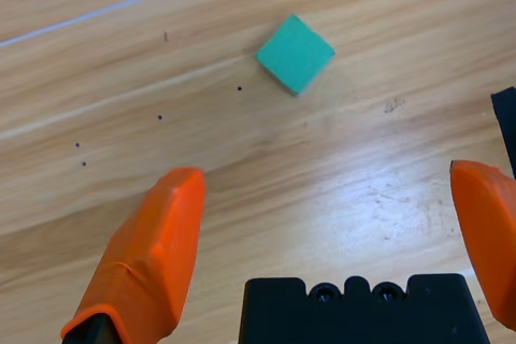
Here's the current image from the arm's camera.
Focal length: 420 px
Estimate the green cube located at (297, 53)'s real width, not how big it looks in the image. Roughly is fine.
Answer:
about 4 cm
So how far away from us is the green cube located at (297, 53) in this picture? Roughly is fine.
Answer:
about 29 cm
